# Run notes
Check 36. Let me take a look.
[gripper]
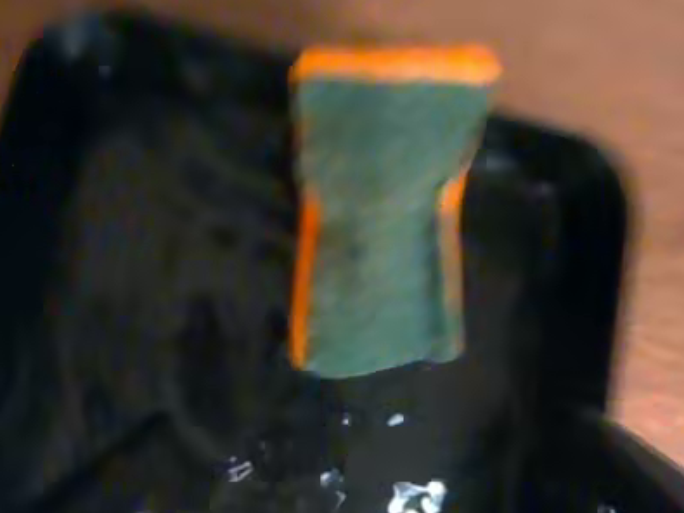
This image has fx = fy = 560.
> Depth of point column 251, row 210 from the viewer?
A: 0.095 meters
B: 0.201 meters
B
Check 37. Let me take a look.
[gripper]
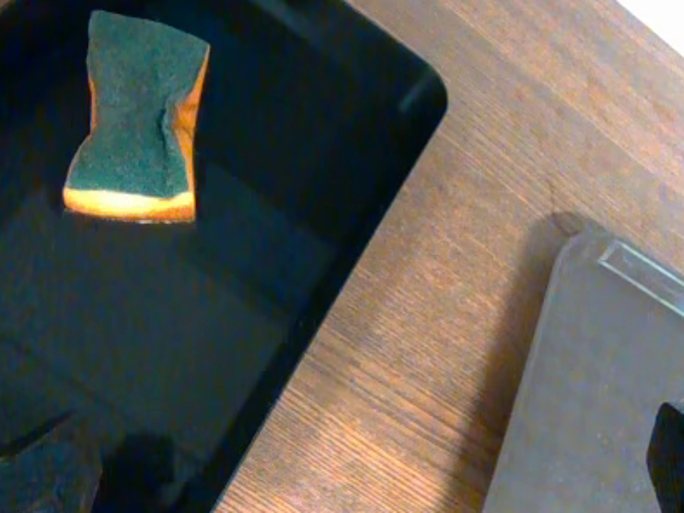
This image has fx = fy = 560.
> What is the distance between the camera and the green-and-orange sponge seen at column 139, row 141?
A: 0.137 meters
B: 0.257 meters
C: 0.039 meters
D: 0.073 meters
B
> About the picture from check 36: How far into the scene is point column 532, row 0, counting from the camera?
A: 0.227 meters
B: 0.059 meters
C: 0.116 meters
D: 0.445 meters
A
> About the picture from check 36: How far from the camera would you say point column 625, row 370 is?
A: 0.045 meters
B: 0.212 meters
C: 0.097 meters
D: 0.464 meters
B
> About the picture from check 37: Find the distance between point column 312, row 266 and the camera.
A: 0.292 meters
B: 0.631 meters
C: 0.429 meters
A
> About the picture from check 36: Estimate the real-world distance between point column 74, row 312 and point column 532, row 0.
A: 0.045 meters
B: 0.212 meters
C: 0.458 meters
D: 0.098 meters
B
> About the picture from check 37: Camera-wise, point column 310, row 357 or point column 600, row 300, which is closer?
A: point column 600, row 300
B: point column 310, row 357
B
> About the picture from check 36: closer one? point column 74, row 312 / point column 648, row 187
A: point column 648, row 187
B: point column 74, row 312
B
